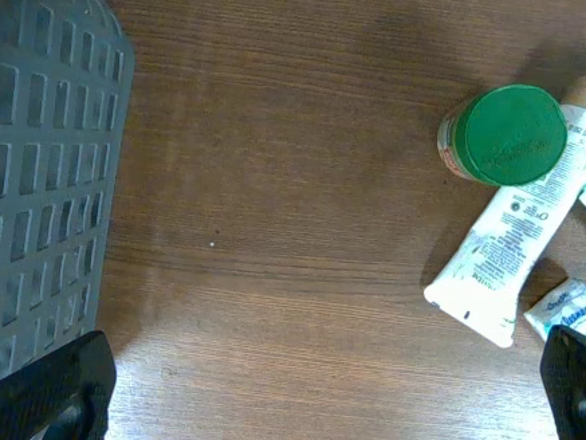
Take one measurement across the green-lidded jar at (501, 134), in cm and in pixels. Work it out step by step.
Actual span ≈ 6.3 cm
Opposite edges: (483, 95), (525, 183)
Apparent span = √((525 − 483)² + (183 − 95)²) = 98 px
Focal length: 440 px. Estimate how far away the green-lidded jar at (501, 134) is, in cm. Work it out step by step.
Distance from the camera = focal length × actual span ÷ apparent span = 440 × 6.3 ÷ 98 = 28.3 cm
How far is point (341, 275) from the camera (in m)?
0.374
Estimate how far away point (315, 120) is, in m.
0.361
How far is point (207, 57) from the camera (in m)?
0.357
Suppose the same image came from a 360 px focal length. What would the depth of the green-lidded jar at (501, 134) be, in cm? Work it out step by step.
Distance from the camera = focal length × actual span ÷ apparent span = 360 × 6.3 ÷ 98 = 23.1 cm
